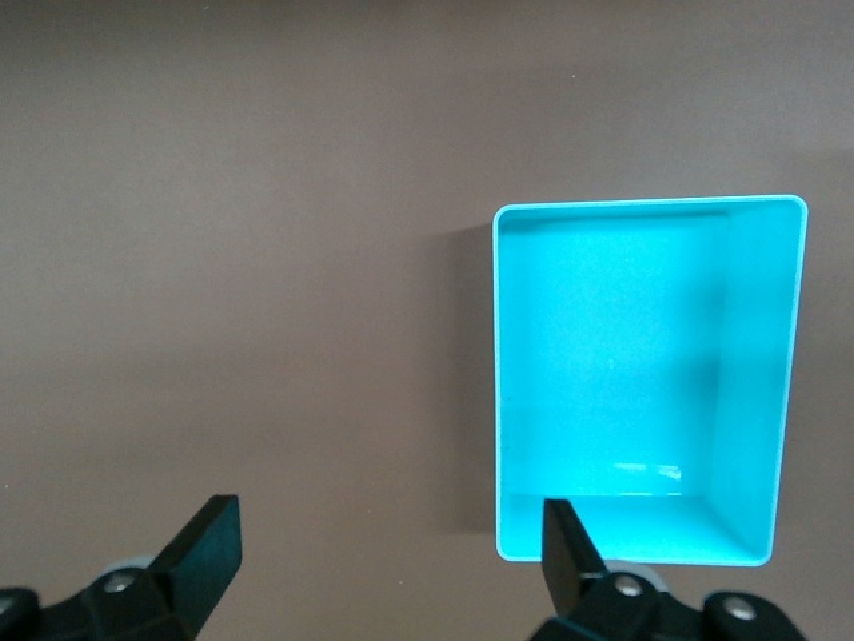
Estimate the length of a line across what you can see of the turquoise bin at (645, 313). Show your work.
True size ≈ 25.5 cm
Edges: (497, 380), (789, 380)
Size in pixels = 789 − 497 = 292 px
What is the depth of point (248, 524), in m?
0.599
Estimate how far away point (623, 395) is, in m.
0.531
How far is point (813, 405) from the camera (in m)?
0.516
